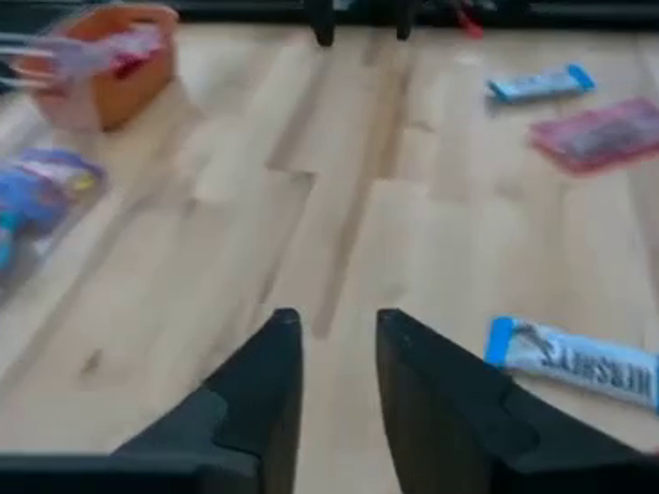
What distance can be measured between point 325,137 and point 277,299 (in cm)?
18.5

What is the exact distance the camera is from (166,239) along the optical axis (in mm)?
402

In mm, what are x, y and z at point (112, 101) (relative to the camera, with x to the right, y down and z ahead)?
(-193, -129, 499)

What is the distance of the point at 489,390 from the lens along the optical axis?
0.074 metres

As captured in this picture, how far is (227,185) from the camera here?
1.458 feet

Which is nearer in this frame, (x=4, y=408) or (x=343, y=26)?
(x=4, y=408)

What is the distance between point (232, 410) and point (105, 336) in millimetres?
301

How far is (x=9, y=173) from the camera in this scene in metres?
0.422

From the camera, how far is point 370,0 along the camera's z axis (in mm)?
640

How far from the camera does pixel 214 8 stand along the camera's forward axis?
2.249ft

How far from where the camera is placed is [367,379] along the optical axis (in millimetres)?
313

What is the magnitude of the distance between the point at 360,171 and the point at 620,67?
288 millimetres

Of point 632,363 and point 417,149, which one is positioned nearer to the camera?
point 632,363

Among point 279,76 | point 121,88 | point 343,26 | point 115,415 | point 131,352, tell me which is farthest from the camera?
point 343,26

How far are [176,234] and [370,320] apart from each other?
155mm

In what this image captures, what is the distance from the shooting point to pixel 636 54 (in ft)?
1.869

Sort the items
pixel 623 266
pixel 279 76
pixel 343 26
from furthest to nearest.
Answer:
pixel 343 26 > pixel 279 76 > pixel 623 266

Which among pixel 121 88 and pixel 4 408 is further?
pixel 121 88

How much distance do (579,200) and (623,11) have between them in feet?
1.015

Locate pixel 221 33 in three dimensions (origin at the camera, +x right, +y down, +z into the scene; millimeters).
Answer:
(-127, -250, 666)

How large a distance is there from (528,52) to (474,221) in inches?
10.60

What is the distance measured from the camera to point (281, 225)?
40.7 centimetres

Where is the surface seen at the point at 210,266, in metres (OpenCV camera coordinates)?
(-0.079, 0.013, 0.381)
